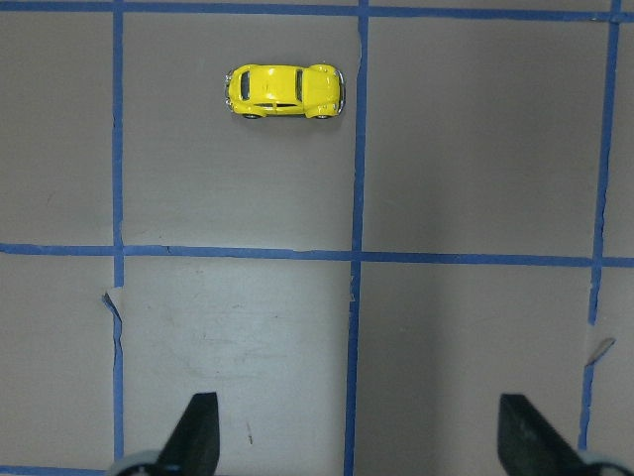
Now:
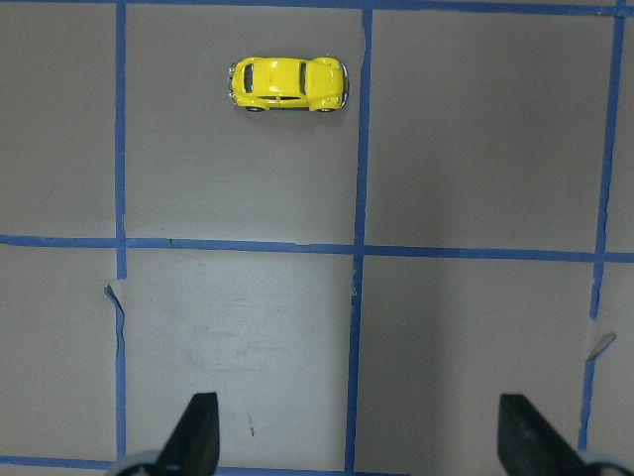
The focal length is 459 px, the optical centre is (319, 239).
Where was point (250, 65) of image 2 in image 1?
[246, 73]
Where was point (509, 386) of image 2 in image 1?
[509, 389]
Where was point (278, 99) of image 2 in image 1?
[275, 106]
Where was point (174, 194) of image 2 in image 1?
[172, 202]
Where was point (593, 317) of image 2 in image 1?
[592, 322]
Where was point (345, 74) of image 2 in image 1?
[341, 81]
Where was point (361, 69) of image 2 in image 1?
[357, 76]
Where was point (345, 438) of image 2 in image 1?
[344, 446]
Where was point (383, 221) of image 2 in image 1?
[381, 227]
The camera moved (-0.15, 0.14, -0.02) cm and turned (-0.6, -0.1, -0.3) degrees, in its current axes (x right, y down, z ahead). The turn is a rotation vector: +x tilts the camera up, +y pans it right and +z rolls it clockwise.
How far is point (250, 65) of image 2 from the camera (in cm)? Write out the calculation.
Match in image 1: (246, 73)
Lens distortion: small
Corrected for the turn = (246, 73) rotated by (0.6, 0.1, 0.3) degrees = (247, 67)
Parallax in x = 247 - 250 = -3 px, too small to triangulate
Depth by eye ~ 42.0 cm
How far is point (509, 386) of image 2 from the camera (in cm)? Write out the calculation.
Match in image 1: (509, 389)
Lens distortion: small
Corrected for the turn = (509, 389) rotated by (0.6, 0.1, 0.3) degrees = (509, 385)
Parallax in y = 385 - 386 = -1 px, too small to triangulate
Depth by eye ~ 47.3 cm
